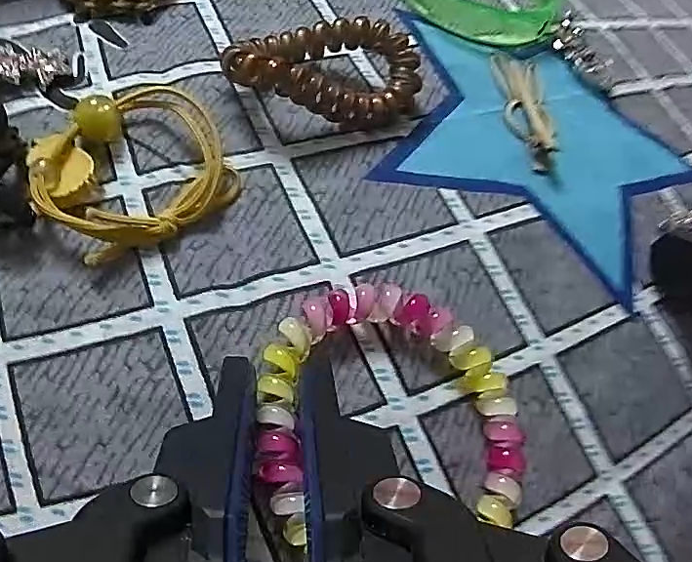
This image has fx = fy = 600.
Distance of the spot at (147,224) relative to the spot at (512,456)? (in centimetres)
about 10 cm
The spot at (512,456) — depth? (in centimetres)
about 13 cm
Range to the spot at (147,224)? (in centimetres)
about 14 cm
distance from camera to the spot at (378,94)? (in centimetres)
about 17 cm
